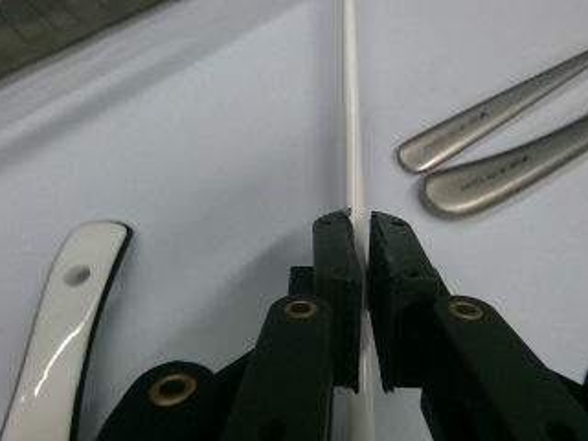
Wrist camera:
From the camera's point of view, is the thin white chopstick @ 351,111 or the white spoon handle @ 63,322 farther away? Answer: the thin white chopstick
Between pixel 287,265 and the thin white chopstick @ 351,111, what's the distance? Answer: 2.4 in
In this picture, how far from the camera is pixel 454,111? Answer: 5.7 in
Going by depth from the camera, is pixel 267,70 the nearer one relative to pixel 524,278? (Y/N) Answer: N
